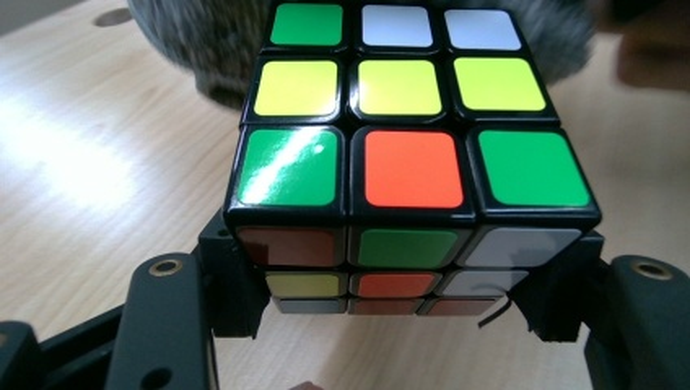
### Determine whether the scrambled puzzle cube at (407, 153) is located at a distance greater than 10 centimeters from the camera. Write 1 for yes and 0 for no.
0

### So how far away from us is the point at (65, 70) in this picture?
30.7 centimeters

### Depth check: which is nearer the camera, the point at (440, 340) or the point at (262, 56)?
The point at (262, 56)

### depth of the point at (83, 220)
19.2 centimeters

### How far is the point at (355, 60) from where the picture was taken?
7.7 centimeters

